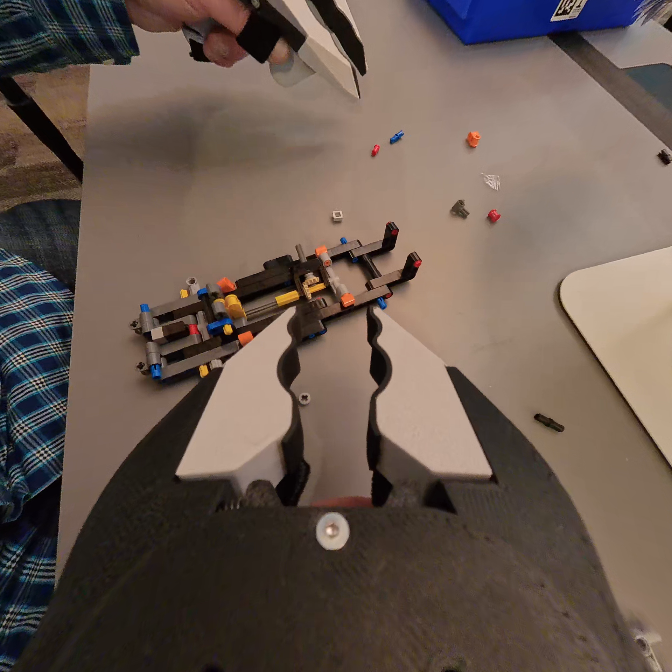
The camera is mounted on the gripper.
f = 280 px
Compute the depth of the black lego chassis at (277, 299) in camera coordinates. approx. 203 millimetres
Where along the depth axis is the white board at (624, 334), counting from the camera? approx. 207 millimetres
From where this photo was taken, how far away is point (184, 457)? approx. 65 millimetres
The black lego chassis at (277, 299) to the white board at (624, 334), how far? approx. 256 millimetres
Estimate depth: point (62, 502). approx. 158 millimetres
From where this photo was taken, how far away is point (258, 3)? approx. 190 millimetres
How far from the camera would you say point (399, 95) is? approx. 319 millimetres
